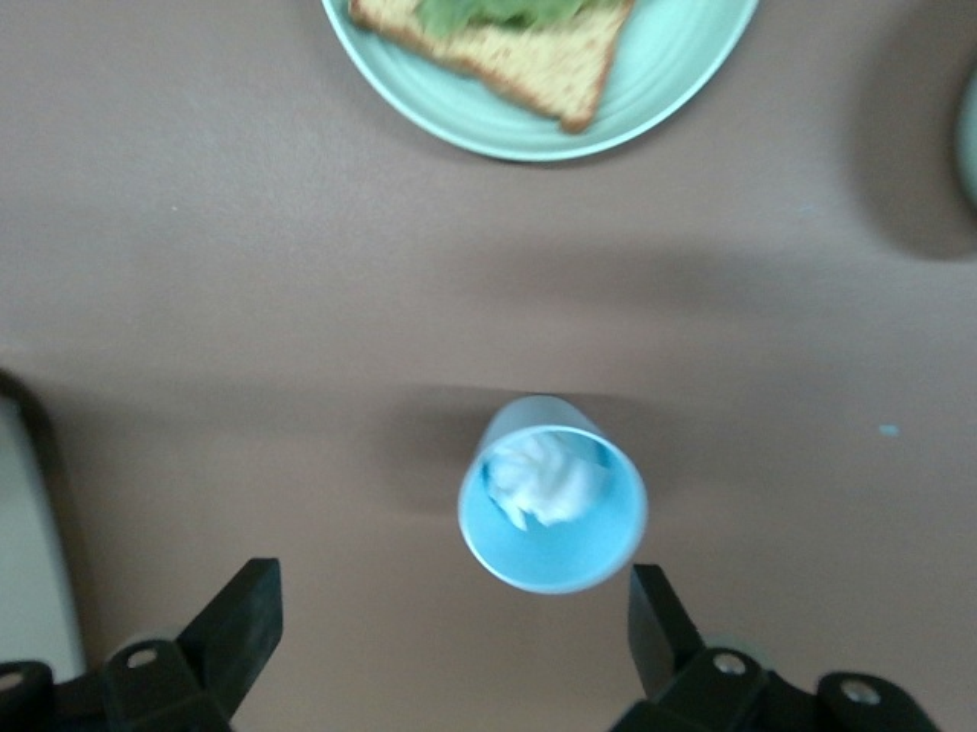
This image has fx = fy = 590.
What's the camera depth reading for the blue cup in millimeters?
273 millimeters
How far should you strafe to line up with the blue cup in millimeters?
46 millimeters to the right
